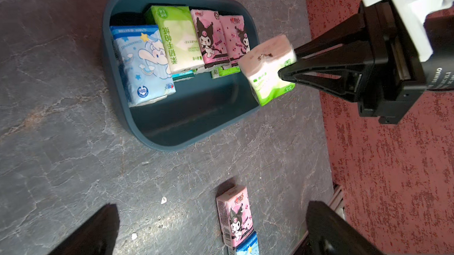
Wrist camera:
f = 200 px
Looking at a see-through print of this image from the printed side, is the blue pocket tissue pack @ [139, 48] to the right or left of the pink pack @ [234, 208]? Left.
If the pink pack @ [234, 208] were perfectly sharp in this shot, would any blur on the blue pocket tissue pack @ [139, 48] come from it being in front of the focus or behind the focus? In front of the focus.
If a level laser beam moves upward across the image from its bottom, which of the blue pocket tissue pack @ [139, 48] or the pink pack @ [234, 208] does it cross first? The pink pack.
Reading the photo as a north-up map, which of the pink pack @ [234, 208] or the blue pocket tissue pack @ [139, 48] would you reach first when walking in from its southern edge? The pink pack.
Which thirds line could the blue pocket tissue pack @ [139, 48] reach without crossing the centre of the frame: left or right? Left.
